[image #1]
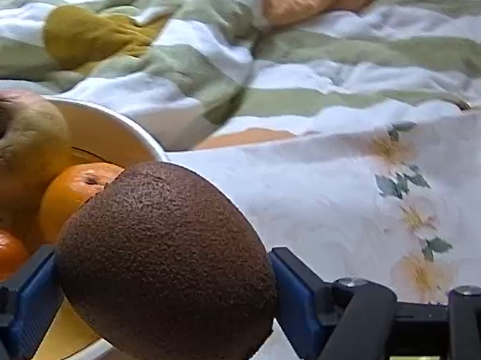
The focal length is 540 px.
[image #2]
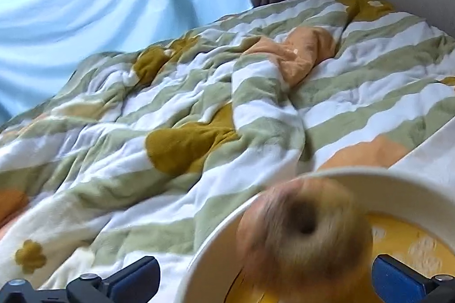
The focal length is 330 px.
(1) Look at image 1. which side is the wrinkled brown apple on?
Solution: left
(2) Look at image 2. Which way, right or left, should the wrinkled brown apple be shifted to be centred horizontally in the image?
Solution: left
